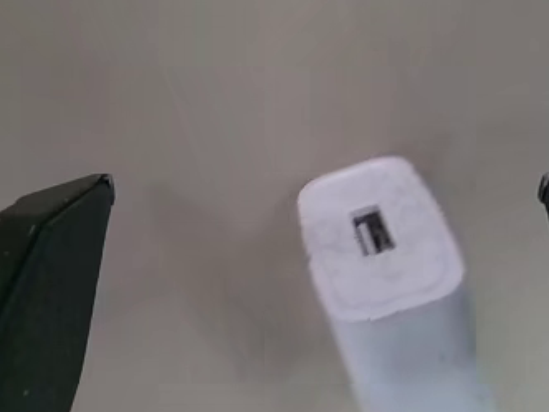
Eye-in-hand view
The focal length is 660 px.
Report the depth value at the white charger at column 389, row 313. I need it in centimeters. 9.4 cm or so.
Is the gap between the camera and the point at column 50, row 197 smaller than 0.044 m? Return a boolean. false
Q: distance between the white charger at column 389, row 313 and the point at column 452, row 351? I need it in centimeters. 1.5 cm or so.
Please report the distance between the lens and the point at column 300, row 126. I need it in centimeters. Around 11.4 cm.
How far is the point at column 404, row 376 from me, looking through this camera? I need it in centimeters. 10.2 cm or so.
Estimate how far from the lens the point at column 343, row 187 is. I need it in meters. The point at column 343, row 187 sits about 0.116 m away.
